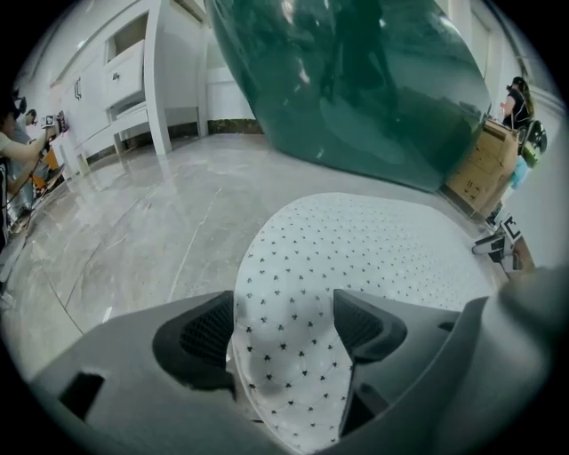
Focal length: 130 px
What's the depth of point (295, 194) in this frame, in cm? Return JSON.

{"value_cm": 23.6}

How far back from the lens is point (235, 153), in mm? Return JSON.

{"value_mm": 398}

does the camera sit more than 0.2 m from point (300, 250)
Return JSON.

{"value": false}

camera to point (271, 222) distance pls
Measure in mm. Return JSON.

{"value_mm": 172}

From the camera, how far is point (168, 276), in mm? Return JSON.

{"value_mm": 105}

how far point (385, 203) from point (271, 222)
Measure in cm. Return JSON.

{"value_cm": 25.6}

